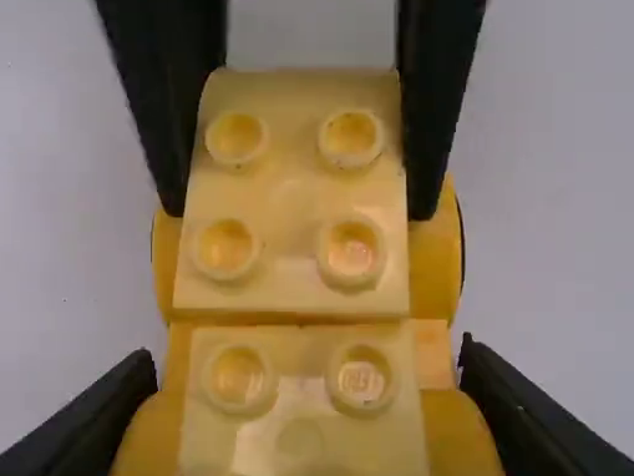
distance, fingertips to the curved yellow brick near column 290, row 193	4 cm.
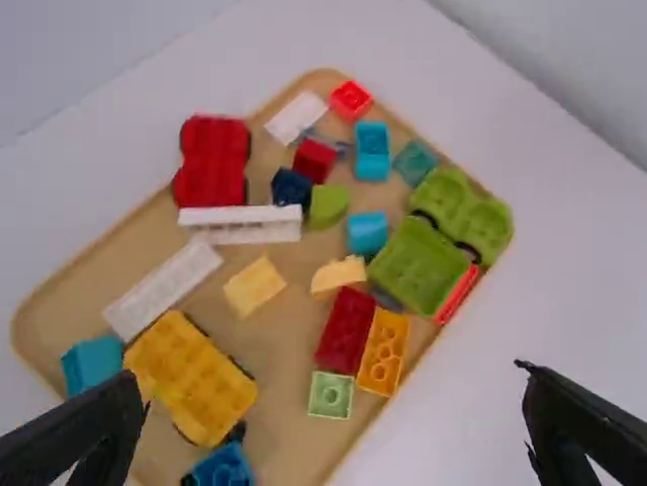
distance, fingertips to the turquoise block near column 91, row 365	26 cm.
